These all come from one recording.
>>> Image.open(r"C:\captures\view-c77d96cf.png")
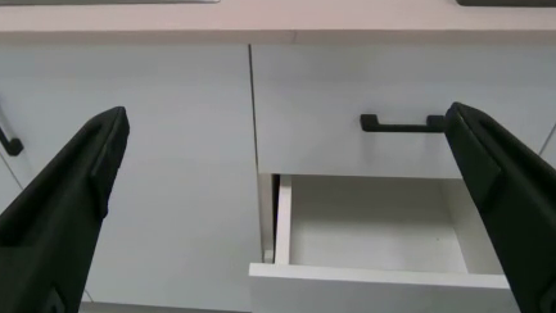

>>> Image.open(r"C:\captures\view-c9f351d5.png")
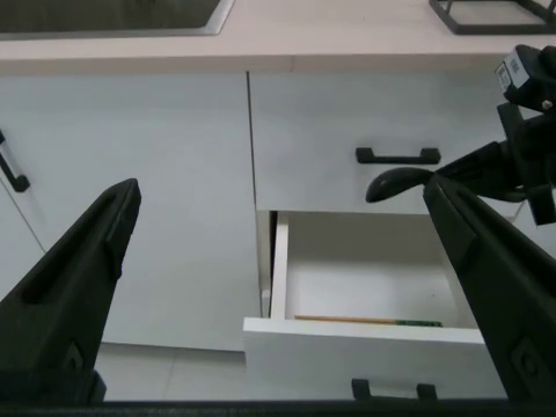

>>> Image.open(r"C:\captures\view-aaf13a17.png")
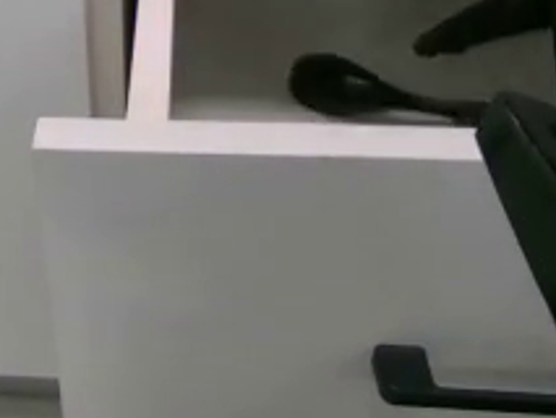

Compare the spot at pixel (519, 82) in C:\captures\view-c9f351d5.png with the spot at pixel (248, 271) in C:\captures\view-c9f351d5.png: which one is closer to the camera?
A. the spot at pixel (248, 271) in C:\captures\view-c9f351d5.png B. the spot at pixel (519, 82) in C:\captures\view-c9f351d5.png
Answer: B. the spot at pixel (519, 82) in C:\captures\view-c9f351d5.png
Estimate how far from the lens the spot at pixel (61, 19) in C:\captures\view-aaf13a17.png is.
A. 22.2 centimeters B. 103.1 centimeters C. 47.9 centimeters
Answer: C. 47.9 centimeters
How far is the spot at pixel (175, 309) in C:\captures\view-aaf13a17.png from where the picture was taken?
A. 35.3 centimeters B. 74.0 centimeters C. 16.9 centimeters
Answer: A. 35.3 centimeters
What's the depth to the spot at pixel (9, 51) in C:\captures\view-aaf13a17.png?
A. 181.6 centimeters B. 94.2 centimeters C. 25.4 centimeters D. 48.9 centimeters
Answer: D. 48.9 centimeters
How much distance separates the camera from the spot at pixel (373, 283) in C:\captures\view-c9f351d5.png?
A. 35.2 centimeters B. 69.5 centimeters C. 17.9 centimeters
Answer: B. 69.5 centimeters
